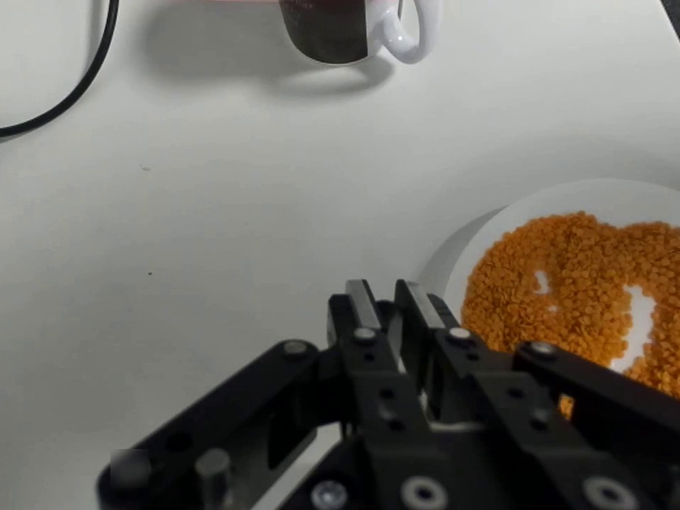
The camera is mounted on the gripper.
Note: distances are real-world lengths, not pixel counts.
Operator: Can you estimate how far point (91,336) is from point (180,299)? Roughly is fine.
Robot: 7 cm.
Operator: Is distance camera to point (341,42) smaller than 20 cm?
Robot: No.
Operator: Distance of point (450,133) from the lens? Roughly is fine.
Robot: 35 cm.
Operator: What's the z-distance of point (180,299) from the camera? Roughly is fine.
Robot: 34 cm.
Operator: Give me the direct distance from point (574,241) to point (495,125). Roughly is fine.
Robot: 9 cm.
Operator: Does point (91,336) lie beyond 20 cm of the camera?
Robot: Yes.
